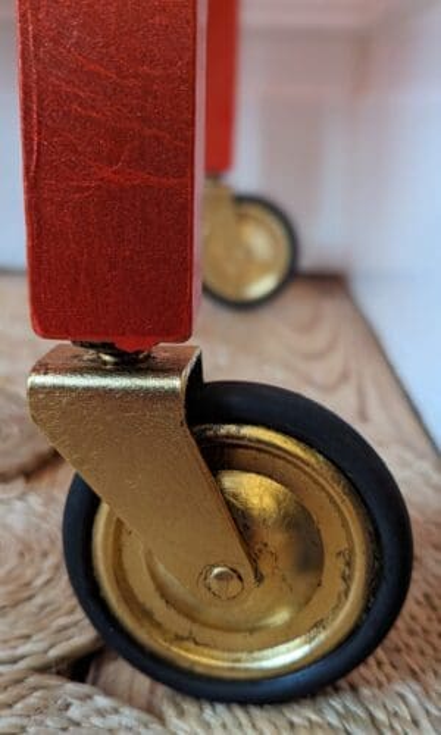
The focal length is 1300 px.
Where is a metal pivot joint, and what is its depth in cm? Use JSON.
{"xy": [143, 454], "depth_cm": 26.4}
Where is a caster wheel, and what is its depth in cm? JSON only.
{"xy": [287, 538], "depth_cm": 27.8}
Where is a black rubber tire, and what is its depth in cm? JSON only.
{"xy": [366, 488], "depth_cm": 26.6}
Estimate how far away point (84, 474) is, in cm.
26.7
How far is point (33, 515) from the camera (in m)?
0.35
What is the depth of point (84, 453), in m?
0.27
